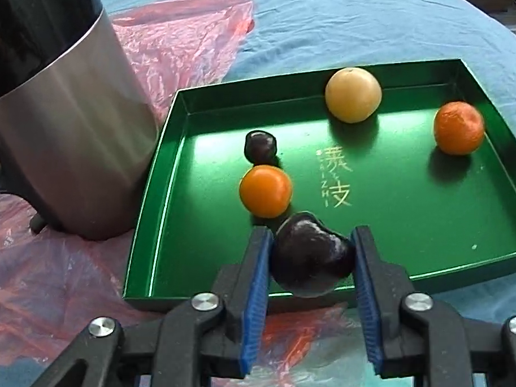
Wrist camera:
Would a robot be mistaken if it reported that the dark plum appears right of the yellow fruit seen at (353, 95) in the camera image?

yes

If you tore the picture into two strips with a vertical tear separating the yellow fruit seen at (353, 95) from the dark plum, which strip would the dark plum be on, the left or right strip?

left

